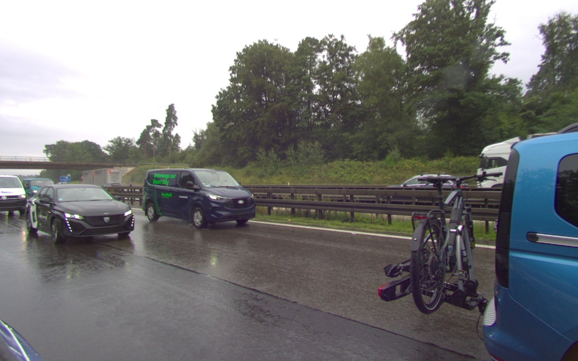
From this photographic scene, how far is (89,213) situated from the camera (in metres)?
8.35

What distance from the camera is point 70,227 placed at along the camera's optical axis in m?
8.01

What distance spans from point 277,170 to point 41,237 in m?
42.7

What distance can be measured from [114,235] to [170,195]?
2871mm

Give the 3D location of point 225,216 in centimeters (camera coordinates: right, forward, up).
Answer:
(-208, 1102, -115)

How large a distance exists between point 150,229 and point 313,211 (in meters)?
6.27

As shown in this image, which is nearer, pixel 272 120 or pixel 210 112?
pixel 272 120

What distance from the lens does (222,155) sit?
7827cm

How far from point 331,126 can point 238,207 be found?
143ft

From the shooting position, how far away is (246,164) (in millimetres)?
69124

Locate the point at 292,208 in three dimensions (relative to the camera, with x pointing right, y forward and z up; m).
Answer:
(0.12, 12.56, -1.03)

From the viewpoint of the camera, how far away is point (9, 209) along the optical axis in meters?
15.2

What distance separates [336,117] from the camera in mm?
52663

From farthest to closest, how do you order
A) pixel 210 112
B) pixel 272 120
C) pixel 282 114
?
pixel 210 112 > pixel 282 114 > pixel 272 120

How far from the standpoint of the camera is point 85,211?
26.9 feet

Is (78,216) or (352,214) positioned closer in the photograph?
(78,216)

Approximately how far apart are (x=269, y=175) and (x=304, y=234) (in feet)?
129

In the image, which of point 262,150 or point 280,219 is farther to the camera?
point 262,150

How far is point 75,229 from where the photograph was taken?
8042 mm

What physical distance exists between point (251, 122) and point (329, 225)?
5290 cm

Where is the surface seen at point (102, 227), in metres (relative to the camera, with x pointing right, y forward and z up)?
(-4.70, 8.39, -1.14)

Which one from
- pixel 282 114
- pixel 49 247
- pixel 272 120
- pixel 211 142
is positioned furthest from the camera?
pixel 211 142

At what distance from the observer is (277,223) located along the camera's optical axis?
12.2 meters
